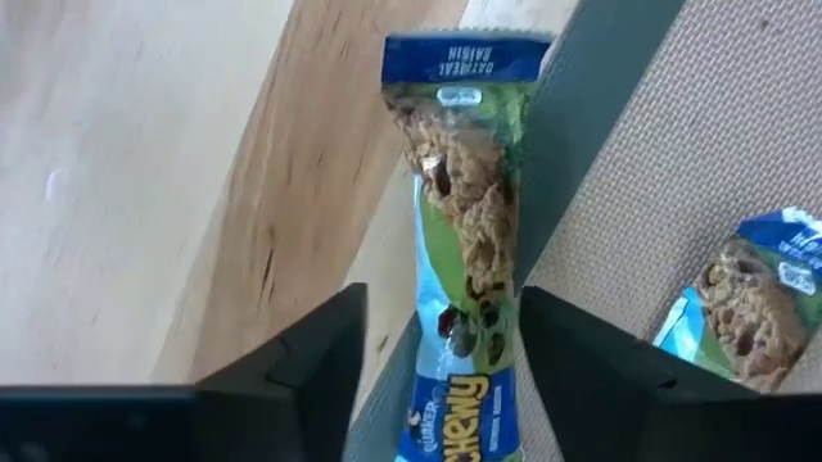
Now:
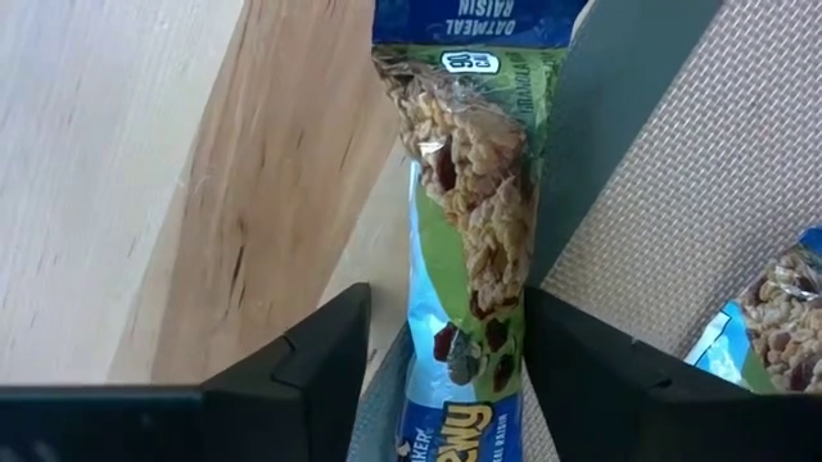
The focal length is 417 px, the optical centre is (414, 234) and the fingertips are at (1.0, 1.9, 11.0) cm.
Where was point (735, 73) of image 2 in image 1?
[677, 96]
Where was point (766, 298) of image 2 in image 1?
[714, 281]
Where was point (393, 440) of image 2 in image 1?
[406, 411]
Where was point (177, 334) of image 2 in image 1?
[216, 327]
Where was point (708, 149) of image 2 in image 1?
[660, 159]
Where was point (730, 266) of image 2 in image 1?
[687, 256]
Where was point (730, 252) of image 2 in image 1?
[685, 244]
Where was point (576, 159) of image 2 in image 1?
[552, 173]
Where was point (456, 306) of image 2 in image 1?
[455, 290]
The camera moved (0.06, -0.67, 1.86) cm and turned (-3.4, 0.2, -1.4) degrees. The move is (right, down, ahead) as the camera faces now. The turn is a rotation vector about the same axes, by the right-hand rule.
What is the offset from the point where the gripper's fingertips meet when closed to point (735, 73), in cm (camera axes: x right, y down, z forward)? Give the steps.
Same point in image 1: (677, 96)
Lens distortion: small
Without the rotation = (677, 96) rotated by (3.4, -0.2, 1.4) degrees = (684, 75)
Shift in x = 684 - 735 = -51 px
Pixels from centre = 684 - 414 = 270 px
Depth = (focal length * move right - pixels from centre * move ahead) / shift = (417 * 0.06 - 270 * 1.86) / (-51) = (25.02 - 502.2) / (-51) = -477.18 / (-51) = 9.4 cm
Right of the camera = (x - centre x) * depth / focal length = (735 - 414) * 9.4 / 417 = 7.2 cm
Down from the camera = (y - centre y) * depth / focal length = (73 - 234) * 9.4 / 417 = -3.6 cm
From the fingertips = (right, down, depth) - fingertips = (7.2, -3.6, 9.4) - (1.0, 1.9, 11.0) = (6.2, -5.5, -1.6) cm
Between the fingers? no
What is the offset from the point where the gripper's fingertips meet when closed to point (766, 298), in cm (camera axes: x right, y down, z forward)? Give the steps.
Same point in image 1: (714, 281)
Lens distortion: small
Without the rotation = (714, 281) rotated by (3.4, -0.2, 1.4) degrees = (709, 263)
Shift in x = 709 - 766 = -57 px
Pixels from centre = 709 - 414 = 295 px
Depth = (focal length * move right - pixels from centre * move ahead) / shift = (417 * 0.06 - 295 * 1.86) / (-57) = (25.02 - 548.7) / (-57) = -523.68 / (-57) = 9.2 cm
Right of the camera = (x - centre x) * depth / focal length = (766 - 414) * 9.2 / 417 = 7.8 cm
Down from the camera = (y - centre y) * depth / focal length = (298 - 234) * 9.2 / 417 = 1.4 cm
From the fingertips = (right, down, depth) - fingertips = (7.8, 1.4, 9.2) - (1.0, 1.9, 11.0) = (6.8, -0.5, -1.8) cm
Between the fingers? no
